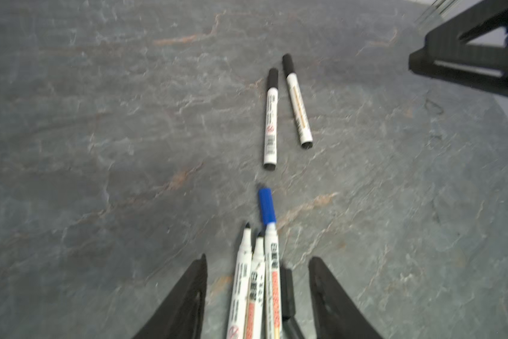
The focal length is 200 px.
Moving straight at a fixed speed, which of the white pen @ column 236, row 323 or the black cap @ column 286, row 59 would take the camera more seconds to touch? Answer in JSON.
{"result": "the black cap"}
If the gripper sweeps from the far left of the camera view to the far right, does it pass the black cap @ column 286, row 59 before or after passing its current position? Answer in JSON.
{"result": "after"}
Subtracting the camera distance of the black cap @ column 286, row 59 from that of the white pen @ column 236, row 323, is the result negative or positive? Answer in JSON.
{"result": "negative"}
